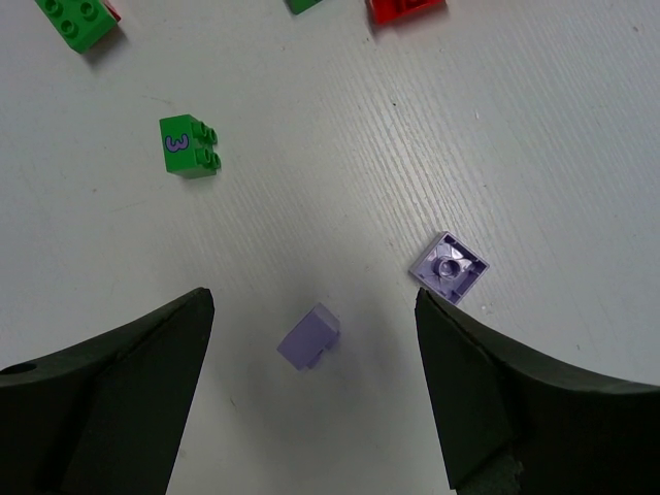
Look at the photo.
Q: To remove the purple brick located at (448, 268) from the shot by discarding one half, left or right, which half goes?
a) left
b) right
A: b
Q: Would a leftward swipe starting at the purple brick located at (448, 268), as seen by the camera, head toward the green brick located at (189, 139)?
a) yes
b) no
A: a
Q: If a grasp were aimed at the exact centre of this view, on which side of the gripper would the green brick located at (189, 139) be, left or right?
a) left
b) right
A: a
